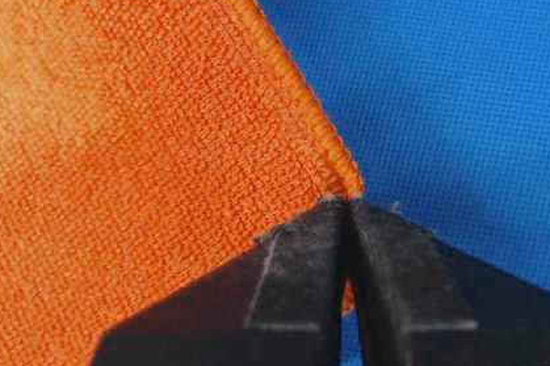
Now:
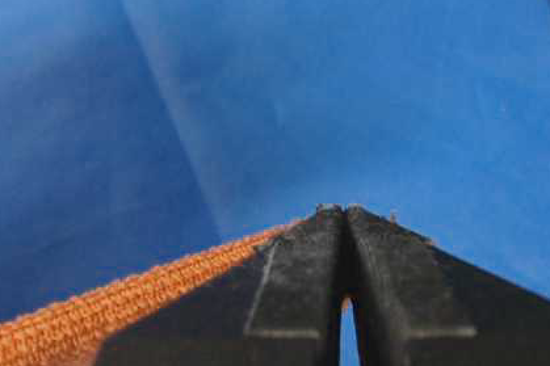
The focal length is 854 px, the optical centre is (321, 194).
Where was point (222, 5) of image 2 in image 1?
out of view
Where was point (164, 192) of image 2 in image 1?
out of view
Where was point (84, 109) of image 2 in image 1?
out of view
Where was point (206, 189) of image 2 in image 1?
out of view
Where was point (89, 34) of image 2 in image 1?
out of view
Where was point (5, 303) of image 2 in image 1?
out of view
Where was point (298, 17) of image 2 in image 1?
out of view
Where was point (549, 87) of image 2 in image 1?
out of view
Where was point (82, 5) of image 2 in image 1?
out of view
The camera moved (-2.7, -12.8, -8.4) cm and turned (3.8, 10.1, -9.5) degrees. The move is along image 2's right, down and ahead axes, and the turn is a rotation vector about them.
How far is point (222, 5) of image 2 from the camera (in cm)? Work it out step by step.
Match in image 1: out of view, so can't triangulate
Depth ≈ 33.4 cm
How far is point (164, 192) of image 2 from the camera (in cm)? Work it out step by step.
Match in image 1: out of view, so can't triangulate
Depth ≈ 30.9 cm
